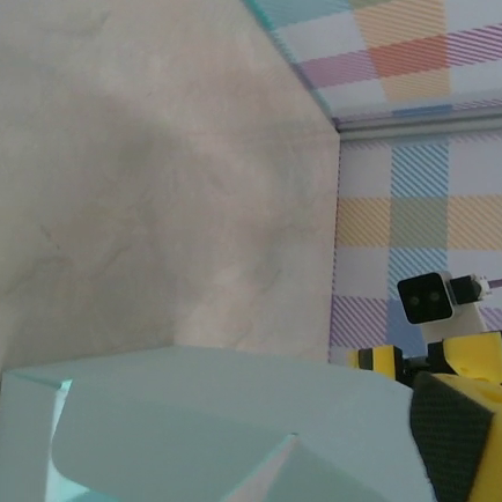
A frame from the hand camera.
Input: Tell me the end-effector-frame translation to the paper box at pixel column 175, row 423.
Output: left 0.3 inches, down 2.1 inches, forward 1.5 inches
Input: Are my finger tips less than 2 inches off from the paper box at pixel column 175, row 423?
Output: nope
